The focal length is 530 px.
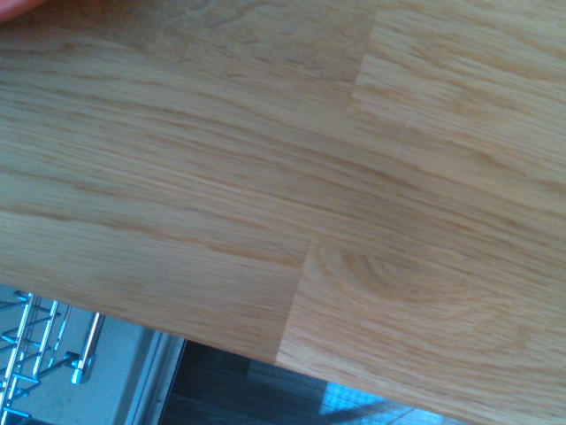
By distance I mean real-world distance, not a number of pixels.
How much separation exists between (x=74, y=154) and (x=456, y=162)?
166mm

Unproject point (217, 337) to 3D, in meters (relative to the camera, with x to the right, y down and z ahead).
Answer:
(-0.029, 0.057, 0.235)

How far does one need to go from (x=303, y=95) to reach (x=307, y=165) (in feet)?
0.10

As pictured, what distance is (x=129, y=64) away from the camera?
0.771ft

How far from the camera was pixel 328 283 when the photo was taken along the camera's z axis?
235 mm

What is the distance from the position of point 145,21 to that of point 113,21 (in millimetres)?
14

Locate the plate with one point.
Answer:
(16, 8)

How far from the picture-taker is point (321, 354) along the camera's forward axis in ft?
0.77

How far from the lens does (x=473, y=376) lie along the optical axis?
23.5cm

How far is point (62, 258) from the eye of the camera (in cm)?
23.5

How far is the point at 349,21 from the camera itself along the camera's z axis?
23.5 cm

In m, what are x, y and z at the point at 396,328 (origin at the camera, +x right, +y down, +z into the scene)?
(0.049, 0.053, 0.235)

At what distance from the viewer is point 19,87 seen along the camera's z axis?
23.5 cm

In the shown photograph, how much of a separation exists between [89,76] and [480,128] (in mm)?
171

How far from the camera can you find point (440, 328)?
23.5cm
